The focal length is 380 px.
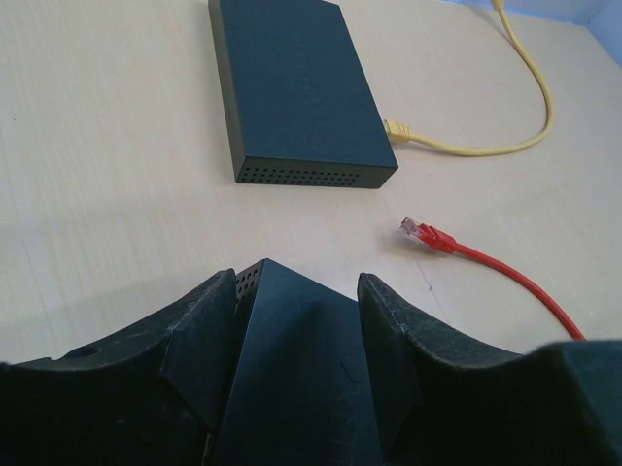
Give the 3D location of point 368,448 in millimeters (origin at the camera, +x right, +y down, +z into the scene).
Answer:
(21, 78, 141)

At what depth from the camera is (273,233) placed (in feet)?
0.68

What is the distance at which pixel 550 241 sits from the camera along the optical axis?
310 mm

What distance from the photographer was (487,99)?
374mm

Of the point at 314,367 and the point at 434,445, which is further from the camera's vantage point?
the point at 314,367

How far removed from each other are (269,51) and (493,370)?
0.788ft

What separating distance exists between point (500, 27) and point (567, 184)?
0.24 metres

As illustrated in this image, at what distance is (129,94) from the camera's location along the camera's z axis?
0.21m

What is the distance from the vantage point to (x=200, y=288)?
0.12 m

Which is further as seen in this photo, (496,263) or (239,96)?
(496,263)

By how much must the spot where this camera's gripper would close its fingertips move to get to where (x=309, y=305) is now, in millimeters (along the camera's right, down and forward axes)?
(4, 10, 1)

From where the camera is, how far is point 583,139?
0.42 metres

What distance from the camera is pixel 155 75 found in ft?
0.73

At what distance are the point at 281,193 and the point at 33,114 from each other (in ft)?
0.42

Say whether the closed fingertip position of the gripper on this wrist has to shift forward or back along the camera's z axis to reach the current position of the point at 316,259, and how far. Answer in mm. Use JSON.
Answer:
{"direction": "forward", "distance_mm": 62}

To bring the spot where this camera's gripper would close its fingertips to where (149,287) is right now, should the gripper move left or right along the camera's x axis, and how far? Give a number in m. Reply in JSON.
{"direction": "left", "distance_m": 0.067}

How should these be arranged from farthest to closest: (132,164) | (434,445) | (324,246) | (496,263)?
(496,263) > (324,246) > (132,164) > (434,445)

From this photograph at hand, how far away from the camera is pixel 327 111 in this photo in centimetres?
23.3

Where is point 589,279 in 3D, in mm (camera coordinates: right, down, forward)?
(226, 33, 309)

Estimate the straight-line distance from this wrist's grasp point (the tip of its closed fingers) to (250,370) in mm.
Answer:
39

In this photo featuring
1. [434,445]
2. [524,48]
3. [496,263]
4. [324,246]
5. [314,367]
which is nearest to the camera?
[434,445]

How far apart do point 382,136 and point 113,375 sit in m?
0.22

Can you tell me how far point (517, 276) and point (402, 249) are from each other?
0.315 ft

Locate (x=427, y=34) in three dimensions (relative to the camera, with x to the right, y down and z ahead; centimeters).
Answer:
(11.6, -20.9, 38.5)

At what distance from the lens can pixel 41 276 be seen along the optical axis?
0.15 metres
